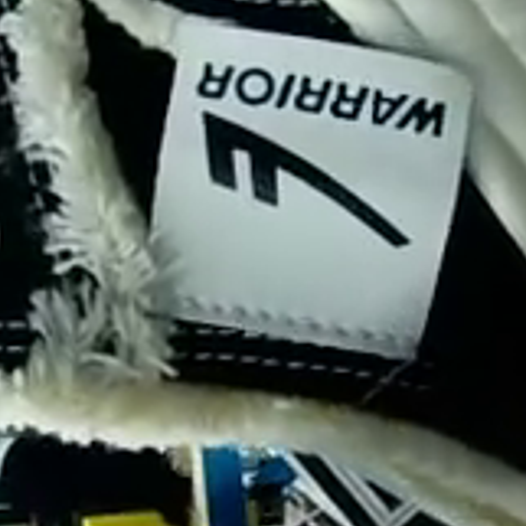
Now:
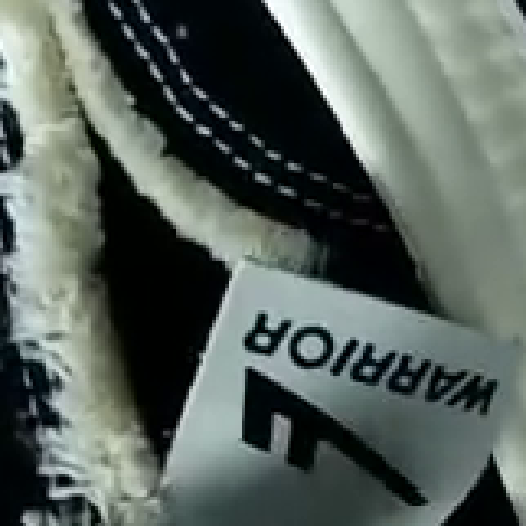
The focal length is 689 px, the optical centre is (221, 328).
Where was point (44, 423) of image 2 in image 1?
[47, 210]
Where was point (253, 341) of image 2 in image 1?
[204, 88]
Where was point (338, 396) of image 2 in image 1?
[287, 127]
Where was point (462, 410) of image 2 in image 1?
[413, 132]
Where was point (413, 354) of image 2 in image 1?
[349, 82]
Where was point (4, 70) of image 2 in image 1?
out of view
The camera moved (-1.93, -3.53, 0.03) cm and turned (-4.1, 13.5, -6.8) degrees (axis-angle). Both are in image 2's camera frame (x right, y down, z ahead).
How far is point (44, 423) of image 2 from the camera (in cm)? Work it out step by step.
In image 1: (47, 210)
Lens distortion: too large to triangulate
Depth by eye: about 7.6 cm
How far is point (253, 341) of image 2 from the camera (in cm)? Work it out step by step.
In image 1: (204, 88)
Lens distortion: too large to triangulate
Depth by eye: about 7.2 cm
